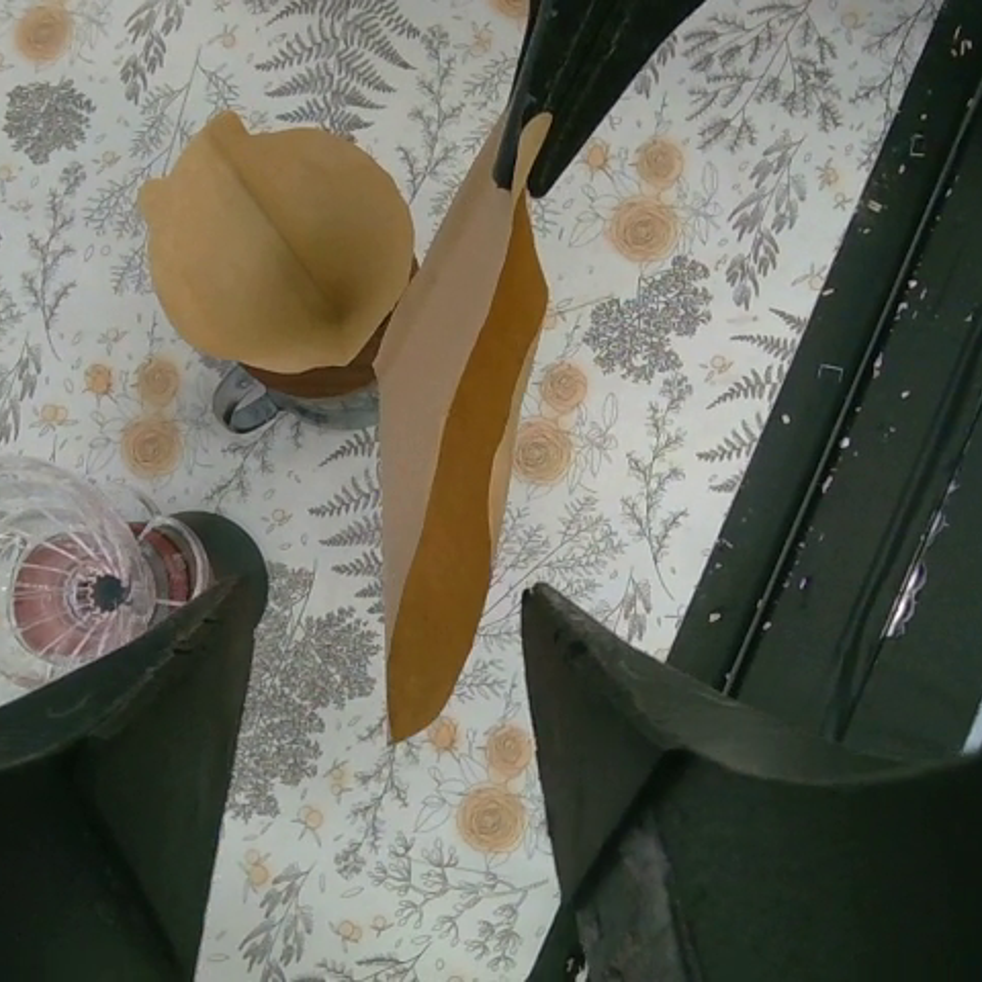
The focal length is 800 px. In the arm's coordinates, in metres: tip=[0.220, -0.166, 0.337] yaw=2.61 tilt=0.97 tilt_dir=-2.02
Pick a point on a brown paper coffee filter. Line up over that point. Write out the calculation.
Brown paper coffee filter: at (279, 230)
Where the gripper would land: (384, 601)
Error right in the picture: about -0.071 m
Error up in the picture: about 0.159 m
Picture right, in the arm's axes = (cos(yaw), sin(yaw)) = (cos(2.61), sin(2.61)) = (-0.862, 0.507)
Picture up, in the arm's axes = (-sin(yaw), cos(yaw)) = (-0.507, -0.862)
Move = error right * picture right + error up * picture up = -0.071 * (-0.862, 0.507) + 0.159 * (-0.507, -0.862) = (-0.019, -0.173) m
Target = tip + move = (0.220, -0.166) + (-0.019, -0.173) = (0.201, -0.339) m
Length of the move = sqrt((-0.019)^2 + (-0.173)^2) = 0.174 m
Lined up before moving (within 0.02 m)? 0.174 >= 0.02, so no
